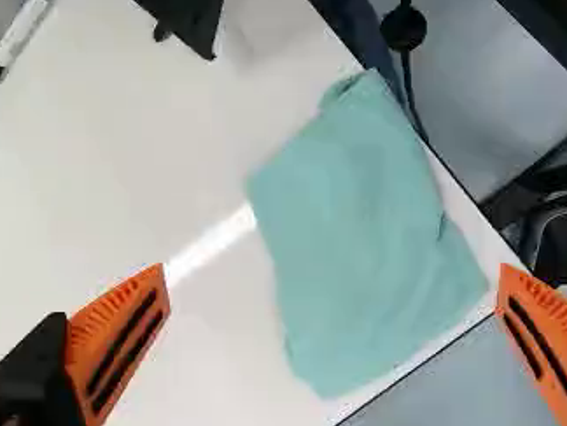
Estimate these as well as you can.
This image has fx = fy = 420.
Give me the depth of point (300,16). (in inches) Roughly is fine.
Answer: 16 inches
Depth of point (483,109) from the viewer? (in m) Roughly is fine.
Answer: 1.07 meters
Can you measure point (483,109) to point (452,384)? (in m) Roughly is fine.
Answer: 0.74 meters
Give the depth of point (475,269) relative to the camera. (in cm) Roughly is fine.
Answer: 36 centimeters
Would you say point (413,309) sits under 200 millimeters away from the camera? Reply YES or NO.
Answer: NO
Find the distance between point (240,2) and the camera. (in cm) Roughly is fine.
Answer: 43 centimeters
